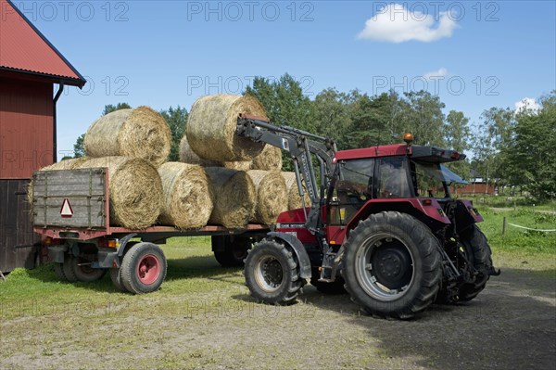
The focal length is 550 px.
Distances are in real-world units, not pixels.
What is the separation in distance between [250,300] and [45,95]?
8.15 meters

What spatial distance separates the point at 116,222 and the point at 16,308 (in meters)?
2.00

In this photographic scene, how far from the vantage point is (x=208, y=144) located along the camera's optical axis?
1008 centimetres

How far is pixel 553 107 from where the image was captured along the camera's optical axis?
201 feet

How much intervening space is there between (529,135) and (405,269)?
145ft

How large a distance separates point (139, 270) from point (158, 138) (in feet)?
8.48

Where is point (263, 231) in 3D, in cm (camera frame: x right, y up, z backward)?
(-32, -102, -1200)

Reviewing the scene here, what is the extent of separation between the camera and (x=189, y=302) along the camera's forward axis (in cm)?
853

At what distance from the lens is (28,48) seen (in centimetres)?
1345

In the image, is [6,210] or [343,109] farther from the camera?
[343,109]

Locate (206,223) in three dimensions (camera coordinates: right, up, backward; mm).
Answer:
(-1385, -733, -10531)

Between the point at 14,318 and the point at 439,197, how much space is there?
6393mm

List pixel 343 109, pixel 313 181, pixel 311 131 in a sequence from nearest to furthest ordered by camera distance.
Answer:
pixel 313 181 → pixel 311 131 → pixel 343 109

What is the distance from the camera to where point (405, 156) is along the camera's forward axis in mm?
7688

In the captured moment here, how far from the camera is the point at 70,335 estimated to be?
6469 mm

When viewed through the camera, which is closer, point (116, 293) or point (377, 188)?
point (377, 188)

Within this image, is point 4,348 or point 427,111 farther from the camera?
point 427,111

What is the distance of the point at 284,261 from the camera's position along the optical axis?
817cm

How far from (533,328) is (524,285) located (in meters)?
3.88

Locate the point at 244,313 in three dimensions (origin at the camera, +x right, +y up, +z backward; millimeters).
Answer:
(-473, -1801, -7633)

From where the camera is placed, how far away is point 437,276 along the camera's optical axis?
22.5 ft

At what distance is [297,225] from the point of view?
30.2 feet

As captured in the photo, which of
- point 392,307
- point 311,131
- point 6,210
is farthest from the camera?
point 311,131
